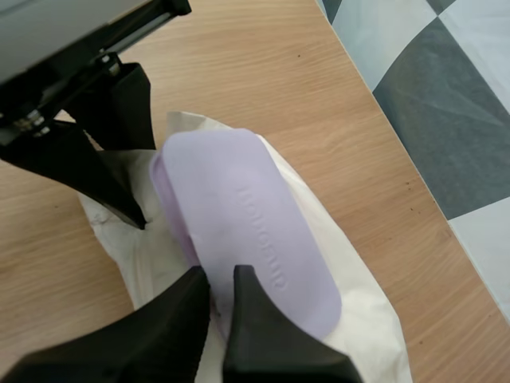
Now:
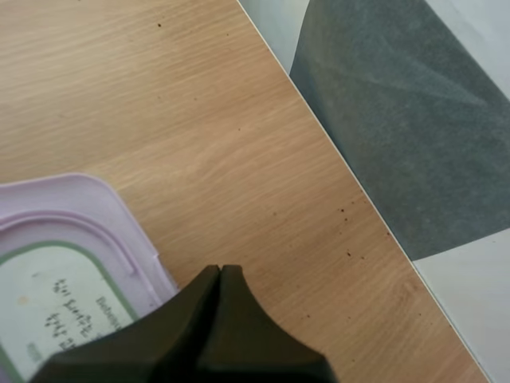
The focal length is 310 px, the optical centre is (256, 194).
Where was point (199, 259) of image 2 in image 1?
[330, 197]
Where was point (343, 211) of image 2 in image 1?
[408, 183]
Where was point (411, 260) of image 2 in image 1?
[447, 219]
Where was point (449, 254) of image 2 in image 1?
[473, 213]
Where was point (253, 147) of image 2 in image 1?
[356, 138]
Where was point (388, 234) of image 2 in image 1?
[434, 202]
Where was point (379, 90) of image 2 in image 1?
[439, 112]
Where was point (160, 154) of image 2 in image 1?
[305, 134]
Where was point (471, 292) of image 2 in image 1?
[485, 237]
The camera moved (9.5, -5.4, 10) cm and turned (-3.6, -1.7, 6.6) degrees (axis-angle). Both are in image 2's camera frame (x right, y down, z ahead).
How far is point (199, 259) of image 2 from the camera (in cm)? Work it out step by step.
Same point in image 1: (330, 197)
Lens distortion: small
Without the rotation = (330, 197) rotated by (3.6, 1.7, -6.6) degrees = (339, 168)
Disparity in x = 339 - 199 = 140 px
Pixels from centre = 339 - 256 = 83 px
Depth = (focal length × move right - pixels from centre × move ahead) / disparity = (310 × 9.5 - 83 × 10) / 140 = (2945 - 830) / 140 = 2115 / 140 = 15.1 cm
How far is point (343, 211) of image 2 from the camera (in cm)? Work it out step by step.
Same point in image 1: (408, 183)
Lens distortion: small
Without the rotation = (408, 183) rotated by (3.6, 1.7, -6.6) degrees = (417, 145)
Disparity in x = 417 - 343 = 74 px
Pixels from centre = 417 - 256 = 161 px
Depth = (focal length × move right - pixels from centre × move ahead) / disparity = (310 × 9.5 - 161 × 10) / 74 = (2945 - 1610) / 74 = 1335 / 74 = 18.0 cm
